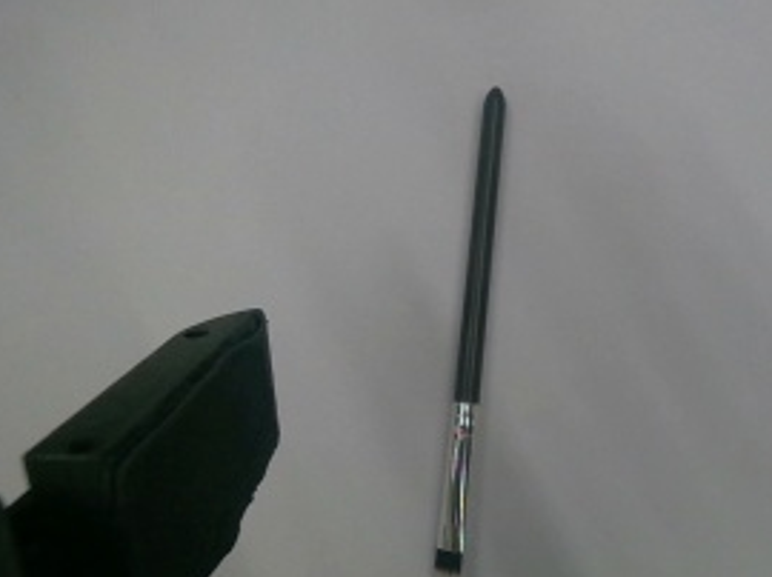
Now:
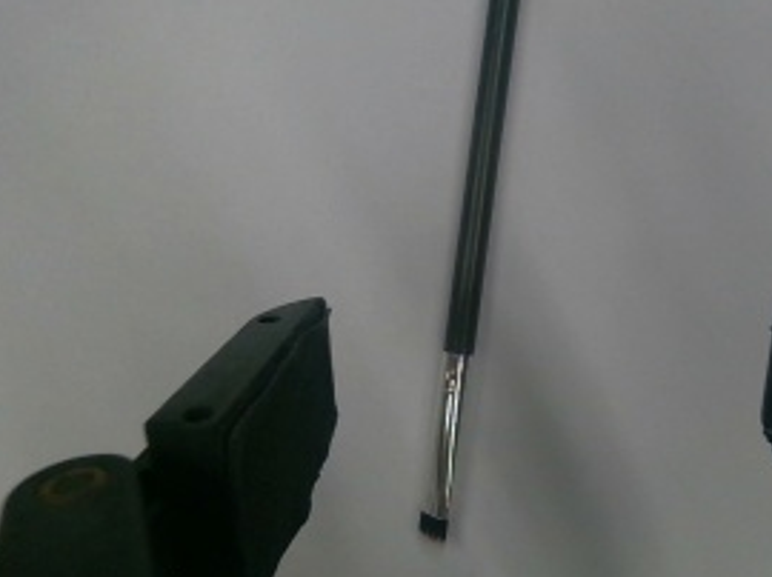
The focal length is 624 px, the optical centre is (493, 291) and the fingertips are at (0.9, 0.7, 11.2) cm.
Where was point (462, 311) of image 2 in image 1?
[469, 366]
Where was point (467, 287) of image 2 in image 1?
[472, 342]
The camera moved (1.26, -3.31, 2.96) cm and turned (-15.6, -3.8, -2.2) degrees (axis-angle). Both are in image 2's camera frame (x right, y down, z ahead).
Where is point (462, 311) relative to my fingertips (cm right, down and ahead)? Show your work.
In image 1: (469, 366)
Lens distortion: small
Corrected for the turn = (469, 366) rotated by (15.6, 3.8, 2.2) degrees = (511, 195)
Shift in y = 195 - 311 = -116 px
Pixels from centre = 195 - 291 = -96 px
Depth = (focal length * move down - pixels from centre * move ahead) / shift = (624 * (-3.31) - (-96) * 2.96) / (-116) = (-2065.44 - (-284.16)) / (-116) = -1781.28 / (-116) = 15.4 cm
Right of the camera = (x - centre x) * depth / focal length = (462 - 493) * 15.4 / 624 = -0.8 cm
Down from the camera = (y - centre y) * depth / focal length = (311 - 291) * 15.4 / 624 = 0.5 cm
From the fingertips = (right, down, depth) - fingertips = (-0.8, 0.5, 15.4) - (0.9, 0.7, 11.2) = (-1.7, -0.2, 4.2) cm
Between the fingers? no
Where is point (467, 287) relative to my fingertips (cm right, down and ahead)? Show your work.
In image 1: (472, 342)
Lens distortion: small
Corrected for the turn = (472, 342) rotated by (15.6, 3.8, 2.2) degrees = (515, 170)
Shift in y = 170 - 287 = -117 px
Pixels from centre = 170 - 291 = -121 px
Depth = (focal length * move down - pixels from centre * move ahead) / shift = (624 * (-3.31) - (-121) * 2.96) / (-117) = (-2065.44 - (-358.16)) / (-117) = -1707.28 / (-117) = 14.6 cm
Right of the camera = (x - centre x) * depth / focal length = (467 - 493) * 14.6 / 624 = -0.6 cm
Down from the camera = (y - centre y) * depth / focal length = (287 - 291) * 14.6 / 624 = -0.1 cm
From the fingertips = (right, down, depth) - fingertips = (-0.6, -0.1, 14.6) - (0.9, 0.7, 11.2) = (-1.5, -0.8, 3.4) cm
Between the fingers? no
